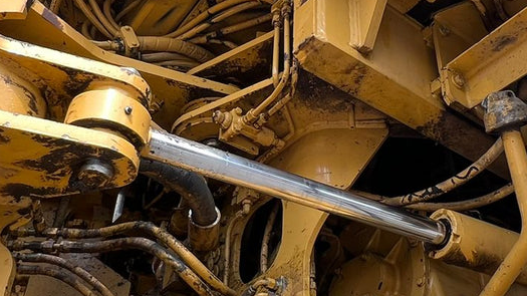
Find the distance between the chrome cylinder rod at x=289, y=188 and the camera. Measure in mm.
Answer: 1477 millimeters from the camera.
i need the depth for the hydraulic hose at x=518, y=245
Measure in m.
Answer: Estimated at 1.46 meters.
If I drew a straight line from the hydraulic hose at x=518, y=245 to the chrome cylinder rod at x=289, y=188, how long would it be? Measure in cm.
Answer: Approximately 41 centimeters.
